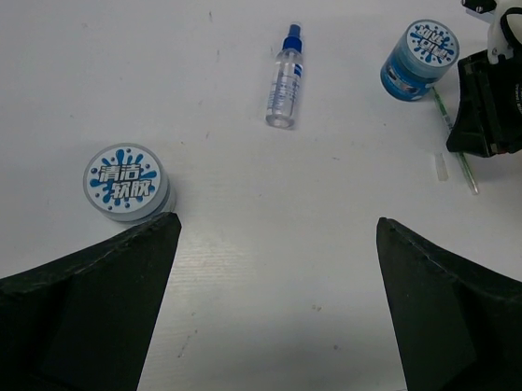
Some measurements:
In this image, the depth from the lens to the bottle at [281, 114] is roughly 0.39 metres.
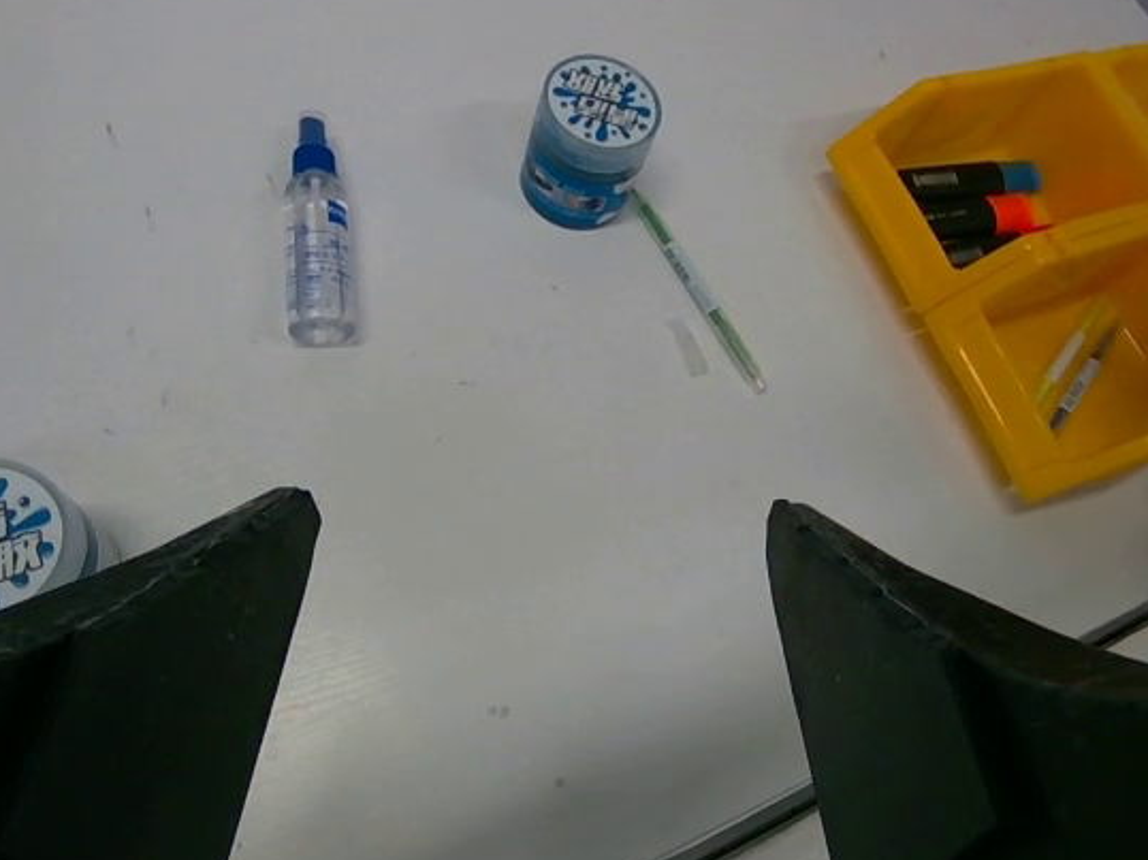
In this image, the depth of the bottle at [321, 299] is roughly 0.40 metres.
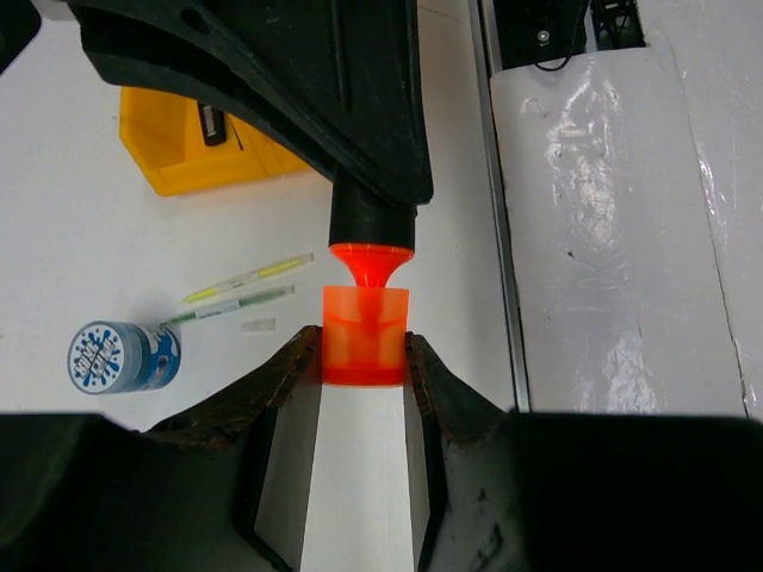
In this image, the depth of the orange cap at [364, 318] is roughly 0.14 metres.
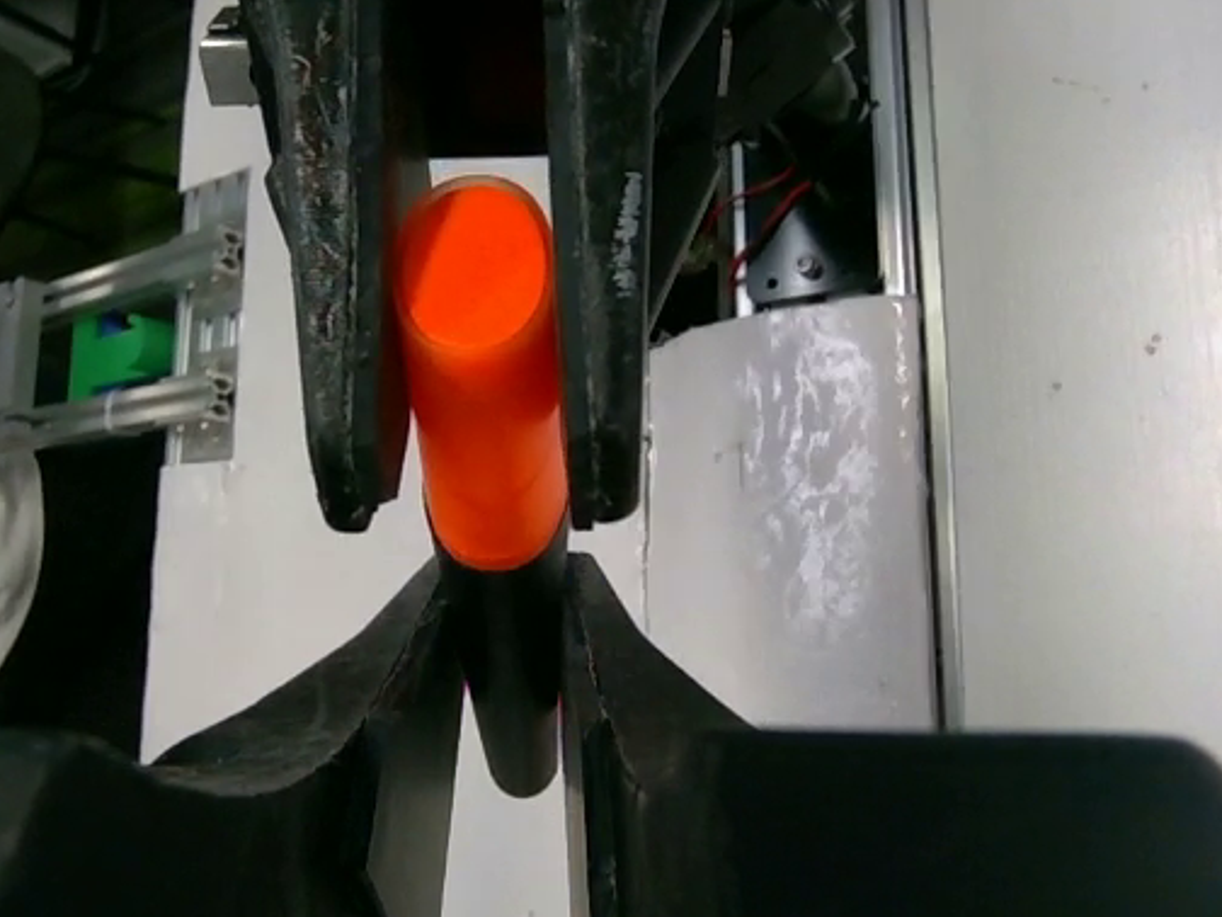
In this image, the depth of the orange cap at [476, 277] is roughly 0.09 metres.
